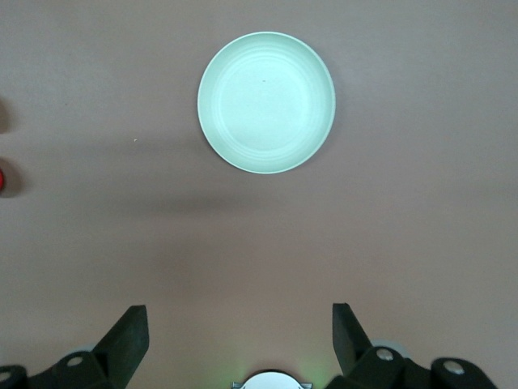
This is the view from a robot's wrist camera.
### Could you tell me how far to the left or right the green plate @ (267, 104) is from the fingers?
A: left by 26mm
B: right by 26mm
B

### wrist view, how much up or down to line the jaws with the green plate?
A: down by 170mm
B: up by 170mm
B

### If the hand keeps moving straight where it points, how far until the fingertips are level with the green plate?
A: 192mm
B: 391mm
B

